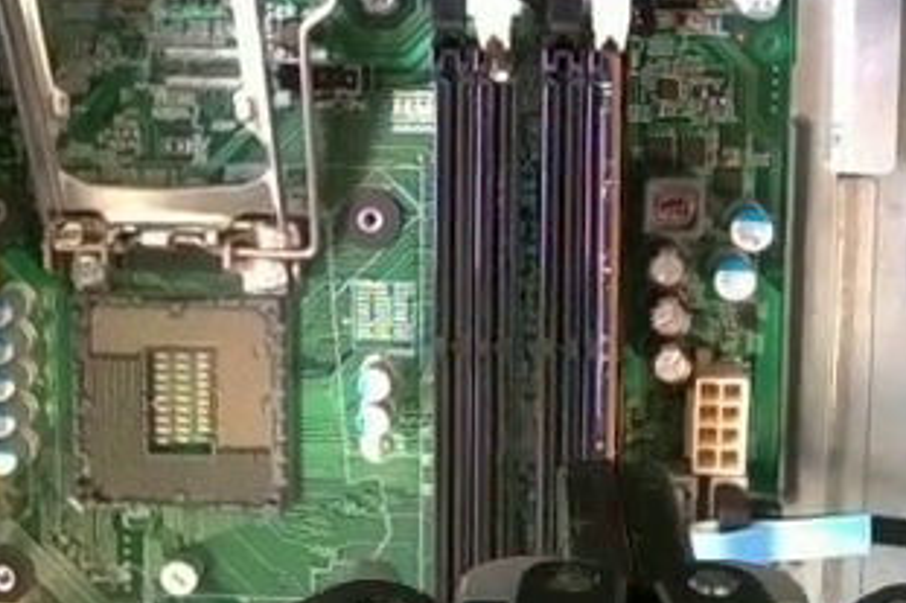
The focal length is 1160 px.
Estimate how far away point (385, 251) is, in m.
0.224
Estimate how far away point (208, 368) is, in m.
0.226
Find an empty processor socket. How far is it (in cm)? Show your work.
Position in the image: (170, 391)
Edges: (83, 401), (284, 401)
Span in pixels = 284 - 83 = 201 px
Actual span ≈ 4.0 cm
Distance = focal length × actual span / span in pixels = 1160 × 4.0 / 201 = 23.1 cm
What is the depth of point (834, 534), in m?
0.211
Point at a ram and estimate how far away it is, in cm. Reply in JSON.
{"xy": [610, 333], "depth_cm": 21.4}
